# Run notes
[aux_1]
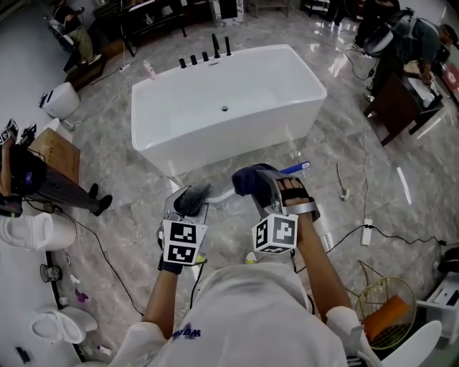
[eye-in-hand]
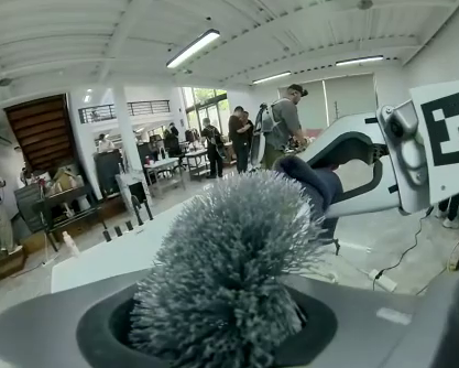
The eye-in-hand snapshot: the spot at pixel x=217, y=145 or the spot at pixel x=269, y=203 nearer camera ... spot at pixel x=269, y=203
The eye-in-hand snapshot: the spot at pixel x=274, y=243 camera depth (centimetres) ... 6.8
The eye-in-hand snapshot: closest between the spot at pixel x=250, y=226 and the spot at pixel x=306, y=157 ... spot at pixel x=250, y=226
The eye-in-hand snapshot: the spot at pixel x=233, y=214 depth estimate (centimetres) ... 7.5
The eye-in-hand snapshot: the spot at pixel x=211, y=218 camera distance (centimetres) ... 7.4
